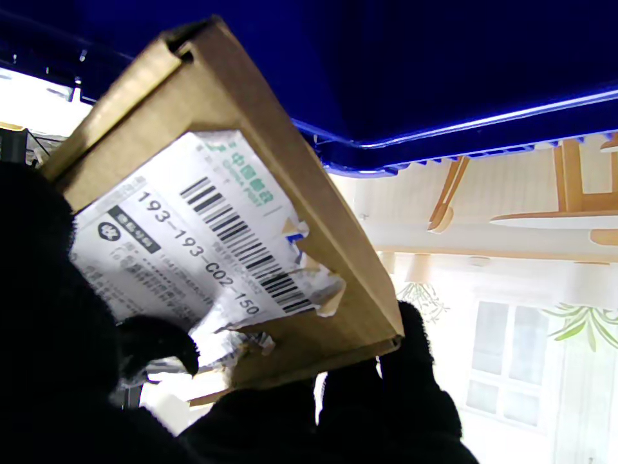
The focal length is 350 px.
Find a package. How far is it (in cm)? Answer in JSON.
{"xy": [190, 108], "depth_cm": 7.4}
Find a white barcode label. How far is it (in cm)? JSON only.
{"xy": [187, 255], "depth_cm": 9.9}
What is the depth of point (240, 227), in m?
0.09
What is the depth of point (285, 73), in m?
0.20
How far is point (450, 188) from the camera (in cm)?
58.1
